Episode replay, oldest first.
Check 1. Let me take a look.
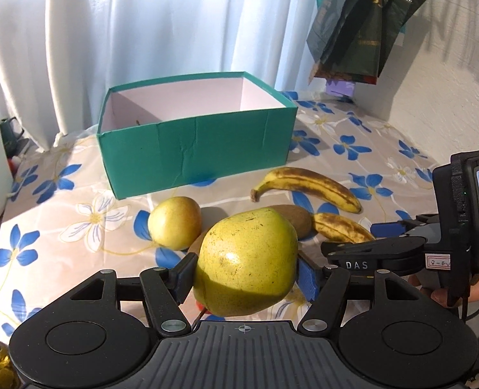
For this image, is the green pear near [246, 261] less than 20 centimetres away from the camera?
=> yes
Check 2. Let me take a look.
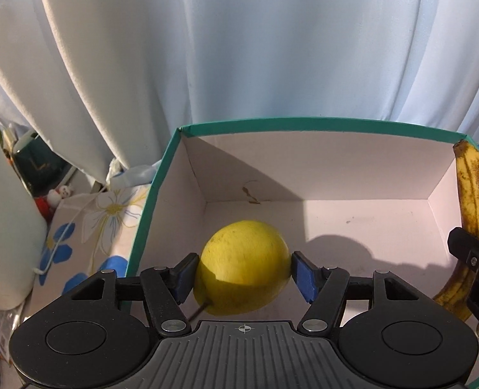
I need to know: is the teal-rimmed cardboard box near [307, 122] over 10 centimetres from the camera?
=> yes
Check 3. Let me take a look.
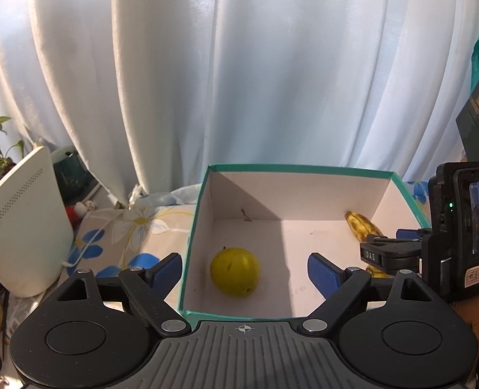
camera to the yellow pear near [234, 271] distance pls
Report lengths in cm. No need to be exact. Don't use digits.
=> twenty-six centimetres
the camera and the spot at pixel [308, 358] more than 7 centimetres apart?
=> no
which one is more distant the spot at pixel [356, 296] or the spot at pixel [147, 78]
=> the spot at pixel [147, 78]
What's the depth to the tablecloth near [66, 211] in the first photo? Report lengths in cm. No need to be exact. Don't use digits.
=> twenty-nine centimetres
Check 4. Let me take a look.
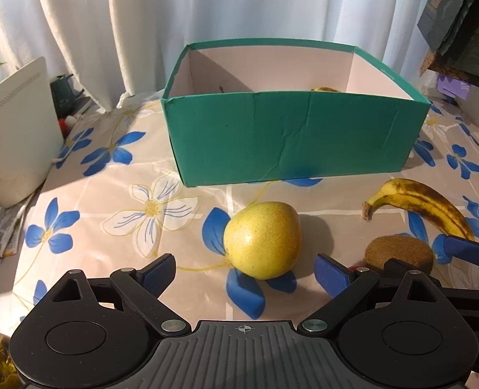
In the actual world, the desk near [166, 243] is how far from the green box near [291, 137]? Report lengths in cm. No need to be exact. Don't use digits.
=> sixteen centimetres
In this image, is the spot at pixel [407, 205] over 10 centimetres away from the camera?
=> yes
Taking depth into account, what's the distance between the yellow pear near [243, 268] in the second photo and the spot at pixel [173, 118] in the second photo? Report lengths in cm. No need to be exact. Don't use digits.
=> twenty-eight centimetres
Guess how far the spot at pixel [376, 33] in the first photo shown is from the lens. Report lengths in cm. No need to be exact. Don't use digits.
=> thirty-seven centimetres
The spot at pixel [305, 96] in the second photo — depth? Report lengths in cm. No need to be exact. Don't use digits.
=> thirty-one centimetres
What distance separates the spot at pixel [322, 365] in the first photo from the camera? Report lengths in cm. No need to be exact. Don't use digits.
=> four centimetres
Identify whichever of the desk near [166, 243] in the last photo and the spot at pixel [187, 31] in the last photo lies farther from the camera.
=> the spot at pixel [187, 31] in the last photo
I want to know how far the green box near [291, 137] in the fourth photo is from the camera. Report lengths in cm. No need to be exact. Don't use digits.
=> twenty-two centimetres
